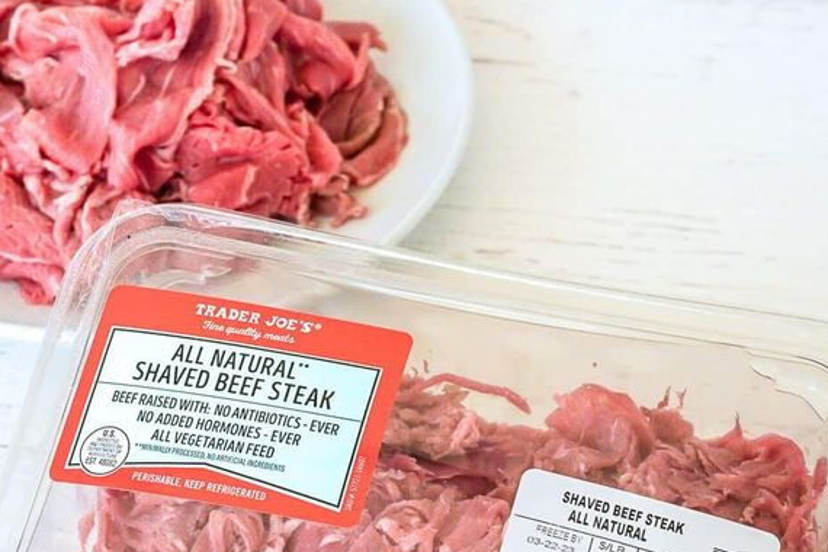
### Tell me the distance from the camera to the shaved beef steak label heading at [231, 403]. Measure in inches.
23.1 in.

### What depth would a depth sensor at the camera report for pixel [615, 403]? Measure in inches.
23.6 in.

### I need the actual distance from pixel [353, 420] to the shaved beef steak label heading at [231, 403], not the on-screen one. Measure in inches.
1.3 in.

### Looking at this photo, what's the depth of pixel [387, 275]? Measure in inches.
25.1 in.

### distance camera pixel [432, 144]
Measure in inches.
29.3 in.

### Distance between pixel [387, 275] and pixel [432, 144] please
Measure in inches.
4.6 in.

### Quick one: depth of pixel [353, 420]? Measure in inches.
23.1 in.

